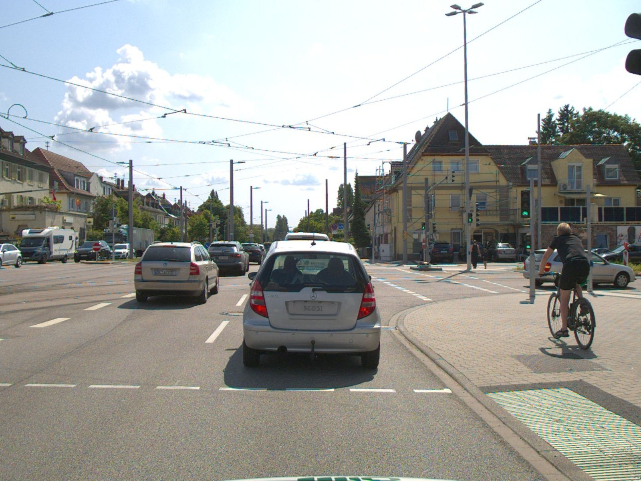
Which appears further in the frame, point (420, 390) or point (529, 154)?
point (529, 154)

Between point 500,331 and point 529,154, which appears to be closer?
point 500,331

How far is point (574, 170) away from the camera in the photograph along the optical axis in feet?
188

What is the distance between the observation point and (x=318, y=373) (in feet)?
26.0

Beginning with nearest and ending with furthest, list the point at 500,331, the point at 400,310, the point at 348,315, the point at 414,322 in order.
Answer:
the point at 348,315 < the point at 500,331 < the point at 414,322 < the point at 400,310

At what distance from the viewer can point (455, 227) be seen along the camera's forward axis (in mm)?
57325

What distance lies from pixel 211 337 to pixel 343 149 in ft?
175

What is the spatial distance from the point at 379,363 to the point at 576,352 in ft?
10.1

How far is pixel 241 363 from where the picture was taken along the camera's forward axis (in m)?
8.37

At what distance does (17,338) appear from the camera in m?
9.90

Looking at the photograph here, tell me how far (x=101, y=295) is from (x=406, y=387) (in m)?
12.8

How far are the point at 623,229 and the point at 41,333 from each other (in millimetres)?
51026

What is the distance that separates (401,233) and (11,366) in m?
50.5

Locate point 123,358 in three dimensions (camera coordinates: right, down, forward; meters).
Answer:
(-2.62, 1.50, 8.61)

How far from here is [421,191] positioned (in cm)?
5719

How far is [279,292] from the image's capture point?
301 inches

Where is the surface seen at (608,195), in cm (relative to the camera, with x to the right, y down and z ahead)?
(2428, -366, 5475)

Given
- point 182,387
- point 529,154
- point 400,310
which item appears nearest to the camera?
point 182,387

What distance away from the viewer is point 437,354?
9329 mm

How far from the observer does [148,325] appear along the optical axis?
39.3 ft

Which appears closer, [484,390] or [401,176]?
[484,390]

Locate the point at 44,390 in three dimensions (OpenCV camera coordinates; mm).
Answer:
(-2847, 1476, 6652)

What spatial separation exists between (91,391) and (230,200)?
53.1m
